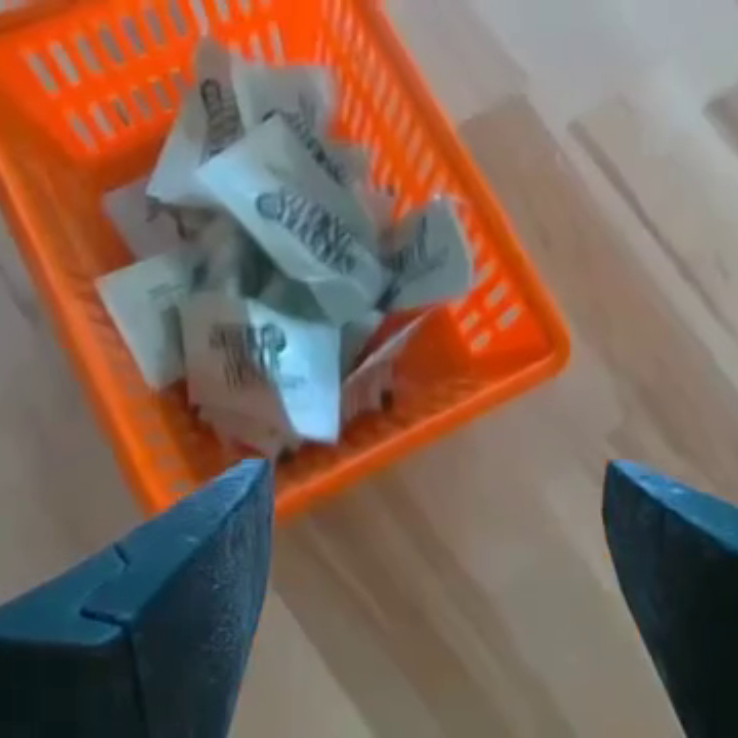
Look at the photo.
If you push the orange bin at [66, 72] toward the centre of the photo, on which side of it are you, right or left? left
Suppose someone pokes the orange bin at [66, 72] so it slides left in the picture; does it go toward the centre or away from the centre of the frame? away from the centre
